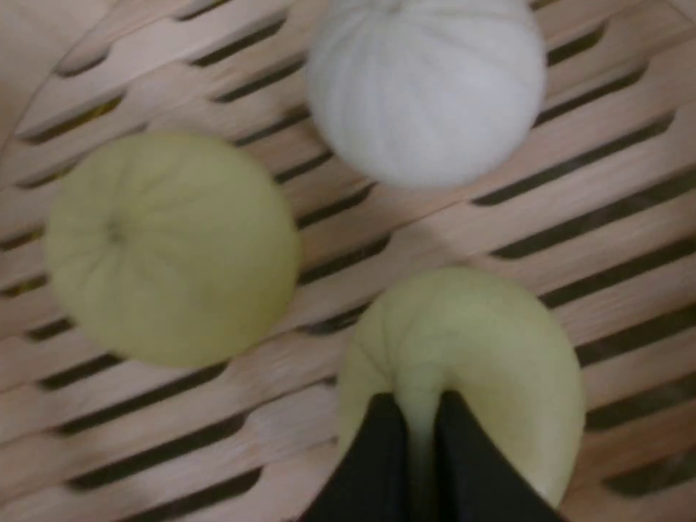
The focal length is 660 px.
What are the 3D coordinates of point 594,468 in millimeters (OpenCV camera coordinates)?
(50, 43, 132)

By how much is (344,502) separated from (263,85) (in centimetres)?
13.0

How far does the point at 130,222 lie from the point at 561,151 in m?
0.10

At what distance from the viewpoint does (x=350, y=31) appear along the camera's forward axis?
135 millimetres

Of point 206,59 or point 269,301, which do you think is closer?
point 269,301

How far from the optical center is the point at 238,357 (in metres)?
0.16

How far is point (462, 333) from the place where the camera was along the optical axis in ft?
0.39

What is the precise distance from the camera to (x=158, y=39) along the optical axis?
7.55 inches

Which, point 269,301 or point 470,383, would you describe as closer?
point 470,383

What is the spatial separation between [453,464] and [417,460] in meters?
0.02

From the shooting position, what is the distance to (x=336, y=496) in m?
0.08

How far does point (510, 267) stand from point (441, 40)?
0.05 m

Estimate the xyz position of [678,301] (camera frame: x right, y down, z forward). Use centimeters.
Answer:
(7.0, 0.9, 13.5)

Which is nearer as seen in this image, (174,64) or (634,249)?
(634,249)

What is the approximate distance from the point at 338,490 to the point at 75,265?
0.09 meters

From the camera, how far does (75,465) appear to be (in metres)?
0.16

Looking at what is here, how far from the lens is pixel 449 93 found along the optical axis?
0.424 ft

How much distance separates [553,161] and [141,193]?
0.09 m

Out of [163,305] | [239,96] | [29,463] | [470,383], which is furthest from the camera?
[239,96]

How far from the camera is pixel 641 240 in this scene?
143 millimetres

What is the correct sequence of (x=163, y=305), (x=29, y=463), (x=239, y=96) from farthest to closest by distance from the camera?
(x=239, y=96), (x=29, y=463), (x=163, y=305)

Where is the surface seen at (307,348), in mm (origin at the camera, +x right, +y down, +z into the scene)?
(-10, 21, 158)

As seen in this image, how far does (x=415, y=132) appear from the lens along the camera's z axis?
13.3 centimetres
